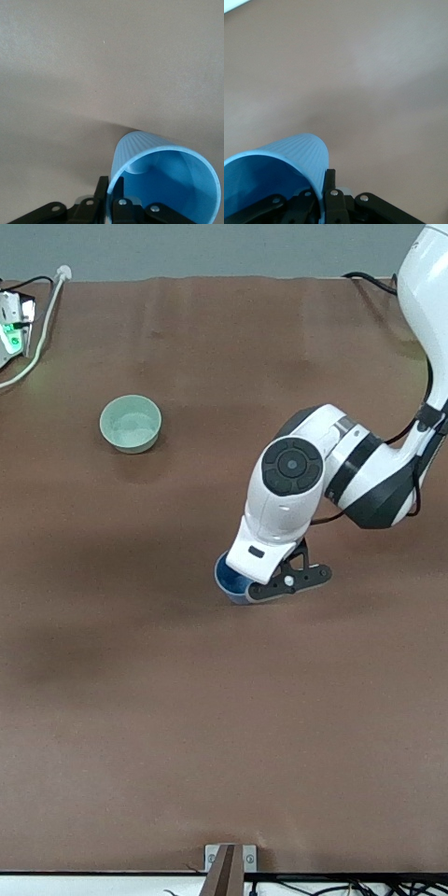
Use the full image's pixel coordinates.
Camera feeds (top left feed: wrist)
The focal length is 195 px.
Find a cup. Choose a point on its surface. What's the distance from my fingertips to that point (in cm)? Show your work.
Where the fingertips would meet: at (111, 196), depth ~ 16.4 cm
Cup: at (172, 186), depth ~ 18.9 cm
Ahead = object depth - fingertip depth = 18.9 - 16.4 = 2.5 cm
Right of the fingertips ~ 5.8 cm
Down from the fingertips ~ 0.0 cm
Distance = sqrt(ahead**2 + right**2 + down**2) = sqrt(2.5**2 + 5.8**2 + 0.0**2) = 6.3 cm
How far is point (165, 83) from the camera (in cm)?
21.6
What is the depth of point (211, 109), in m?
0.225
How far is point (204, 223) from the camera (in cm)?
13.2
